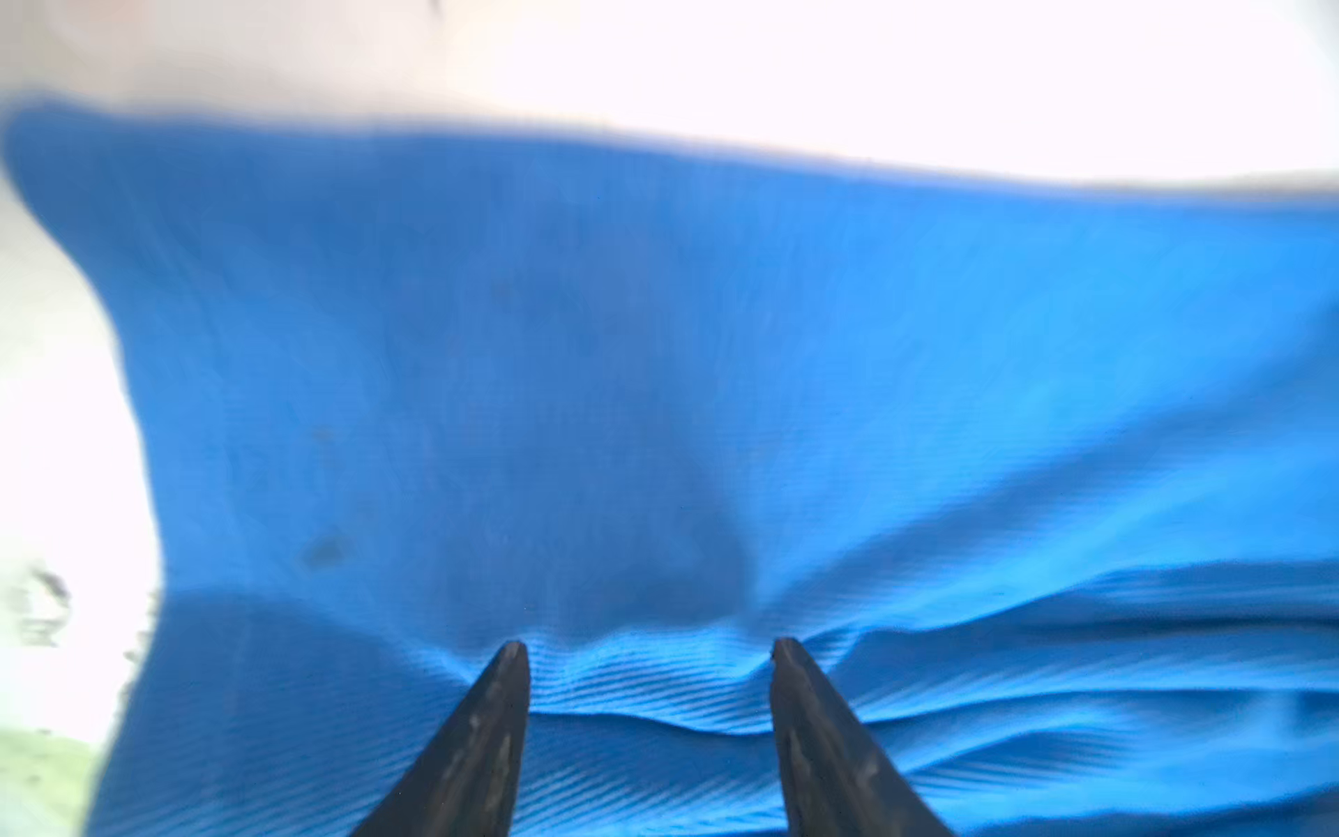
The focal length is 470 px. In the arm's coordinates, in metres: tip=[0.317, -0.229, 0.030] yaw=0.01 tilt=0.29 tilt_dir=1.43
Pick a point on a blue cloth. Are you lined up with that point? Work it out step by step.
Blue cloth: pixel (644, 411)
Going straight down, the gripper lands at: (646, 632)
Error right in the picture ≈ -0.001 m
Error up in the picture ≈ 0.048 m
Picture right, in the arm's axes = (cos(yaw), sin(yaw)) = (cos(0.01), sin(0.01)) = (1.000, 0.010)
Picture up, in the arm's axes = (-sin(yaw), cos(yaw)) = (-0.010, 1.000)
Move = error right · picture right + error up · picture up = -0.001 · (1.000, 0.010) + 0.048 · (-0.010, 1.000) = (-0.001, 0.048) m
New position = tip + move = (0.317, -0.229) + (-0.001, 0.048) = (0.316, -0.181) m
Distance to move = √((-0.001)² + 0.048²) = 0.048 m
Lined up (within 0.02 m)? 0.048 ≥ 0.02, so no
